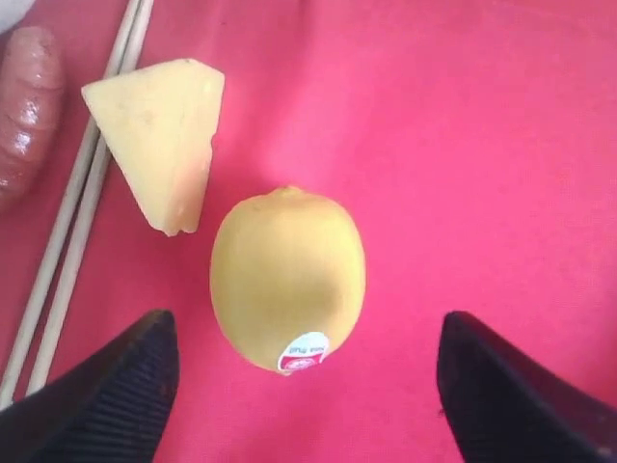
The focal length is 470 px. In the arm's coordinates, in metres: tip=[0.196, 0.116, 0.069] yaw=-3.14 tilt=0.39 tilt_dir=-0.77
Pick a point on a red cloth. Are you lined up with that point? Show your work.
Red cloth: at (455, 120)
Where the gripper would land: (333, 302)
Error right in the image: about 0.036 m
Error up in the image: about 0.063 m
Image right, in the arm's axes = (cos(yaw), sin(yaw)) = (cos(-3.14), sin(-3.14)) = (-1.000, -0.002)
Image up, in the arm's axes = (-sin(yaw), cos(yaw)) = (0.002, -1.000)
Move = error right * image right + error up * image up = 0.036 * (-1.000, -0.002) + 0.063 * (0.002, -1.000) = (-0.036, -0.063) m
Target = tip + move = (0.196, 0.116) + (-0.036, -0.063) = (0.160, 0.053) m
Length of the move = sqrt((-0.036)^2 + (-0.063)^2) = 0.073 m
Lined up (within 0.02 m)? 0.073 >= 0.02, so no
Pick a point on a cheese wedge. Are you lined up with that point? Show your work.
Cheese wedge: at (155, 113)
Where the gripper would land: (333, 302)
Error right in the image: about -0.078 m
Error up in the image: about 0.063 m
Image right, in the arm's axes = (cos(yaw), sin(yaw)) = (cos(-3.14), sin(-3.14)) = (-1.000, -0.002)
Image up, in the arm's axes = (-sin(yaw), cos(yaw)) = (0.002, -1.000)
Move = error right * image right + error up * image up = -0.078 * (-1.000, -0.002) + 0.063 * (0.002, -1.000) = (0.078, -0.063) m
Target = tip + move = (0.196, 0.116) + (0.078, -0.063) = (0.274, 0.053) m
Length of the move = sqrt(0.078^2 + (-0.063)^2) = 0.100 m
Lined up (within 0.02 m)? 0.100 >= 0.02, so no
